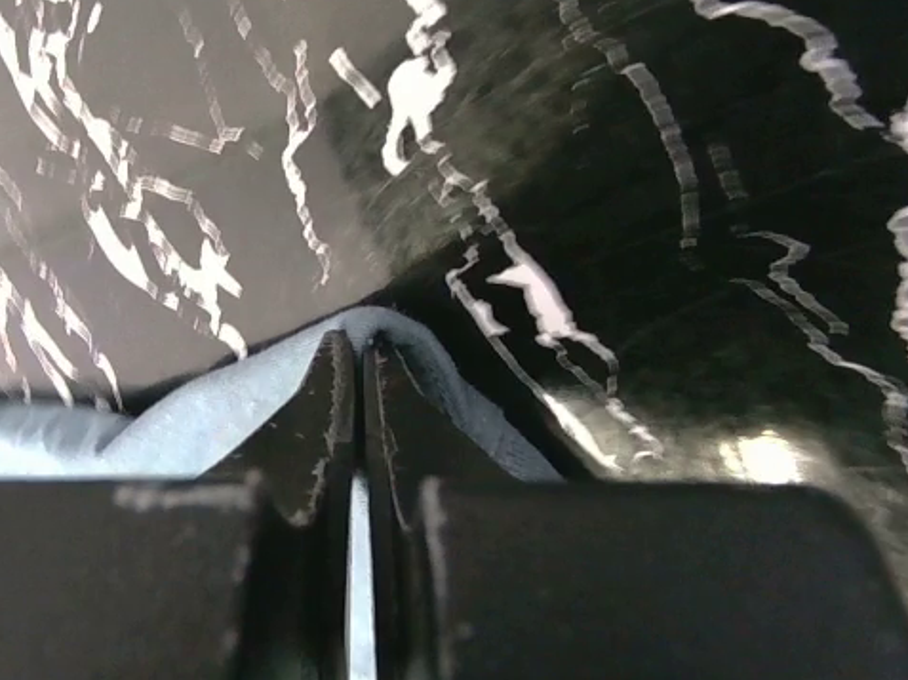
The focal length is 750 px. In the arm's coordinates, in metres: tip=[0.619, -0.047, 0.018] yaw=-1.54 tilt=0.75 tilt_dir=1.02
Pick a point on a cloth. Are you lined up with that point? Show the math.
Cloth: pixel (229, 395)
Where the gripper would land, going straight down: (374, 340)
Gap right in the picture ≈ -0.044 m
Gap up in the picture ≈ -0.033 m
Picture right, in the arm's axes = (cos(yaw), sin(yaw)) = (cos(-1.54), sin(-1.54)) = (0.031, -1.000)
Picture up, in the arm's axes = (-sin(yaw), cos(yaw)) = (1.000, 0.031)
Move = gap right × picture right + gap up × picture up = -0.044 × (0.031, -1.000) + (-0.033) × (1.000, 0.031) = (-0.034, 0.043) m
New position = tip + move = (0.619, -0.047) + (-0.034, 0.043) = (0.585, -0.004) m
Distance to move = √((-0.034)² + 0.043²) = 0.055 m
Lined up (within 0.02 m)? 0.055 ≥ 0.02, so no
